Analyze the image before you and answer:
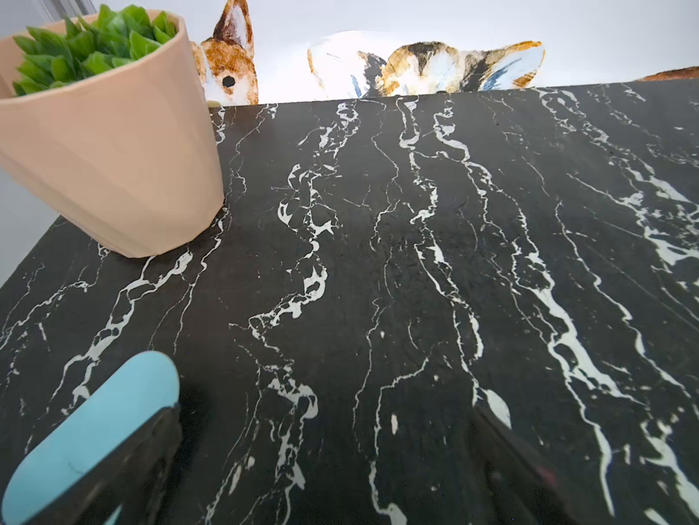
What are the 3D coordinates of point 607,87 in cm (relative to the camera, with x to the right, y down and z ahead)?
(28.8, -18.5, 35.4)

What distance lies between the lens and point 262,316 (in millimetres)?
187

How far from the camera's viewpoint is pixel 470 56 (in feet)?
1.229

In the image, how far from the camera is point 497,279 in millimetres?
204

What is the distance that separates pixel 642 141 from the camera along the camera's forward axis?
291 millimetres

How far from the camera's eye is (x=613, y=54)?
381mm

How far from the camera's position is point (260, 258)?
21.4cm

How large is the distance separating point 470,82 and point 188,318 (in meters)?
0.414

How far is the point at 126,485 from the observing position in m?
0.066

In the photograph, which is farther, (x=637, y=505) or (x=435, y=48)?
(x=435, y=48)

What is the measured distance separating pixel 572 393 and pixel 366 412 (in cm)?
10.7

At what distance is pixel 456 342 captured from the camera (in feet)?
0.585

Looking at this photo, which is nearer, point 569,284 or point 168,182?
point 168,182

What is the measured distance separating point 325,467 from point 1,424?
0.182m

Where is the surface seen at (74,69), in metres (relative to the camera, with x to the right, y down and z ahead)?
(-0.151, -0.098, 0.145)

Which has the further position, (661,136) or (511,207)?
(661,136)

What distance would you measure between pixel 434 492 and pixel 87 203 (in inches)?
8.94
